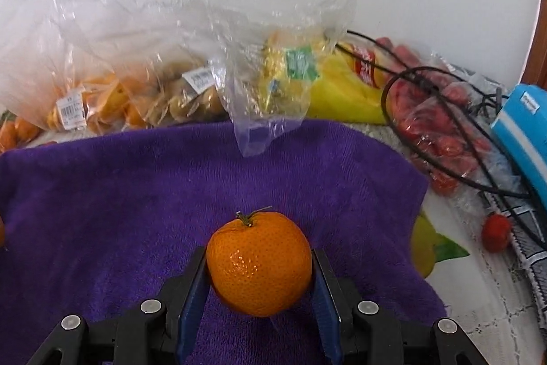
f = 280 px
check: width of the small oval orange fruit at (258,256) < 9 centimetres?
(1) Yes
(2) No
(1) Yes
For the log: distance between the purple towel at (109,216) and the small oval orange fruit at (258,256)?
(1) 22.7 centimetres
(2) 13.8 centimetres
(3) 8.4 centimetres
(2) 13.8 centimetres
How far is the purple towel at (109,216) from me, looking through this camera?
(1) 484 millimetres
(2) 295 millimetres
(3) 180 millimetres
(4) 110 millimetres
(3) 180 millimetres
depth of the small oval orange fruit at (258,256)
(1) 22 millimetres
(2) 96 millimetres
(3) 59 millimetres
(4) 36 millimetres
(2) 96 millimetres
